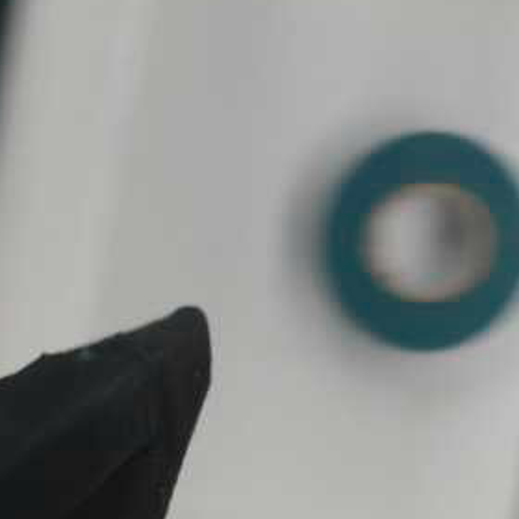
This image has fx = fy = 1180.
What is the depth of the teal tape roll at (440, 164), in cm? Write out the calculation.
Real span ≈ 6.8 cm
Edges: (353, 315), (501, 167)
Apparent span = √((501 - 353)² + (315 - 167)²) = 209 px
Depth = focal length · real span / apparent span = 1180 · 6.8 / 209 = 38.4 cm
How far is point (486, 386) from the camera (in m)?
0.402
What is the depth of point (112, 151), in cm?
40.4
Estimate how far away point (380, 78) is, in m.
0.402
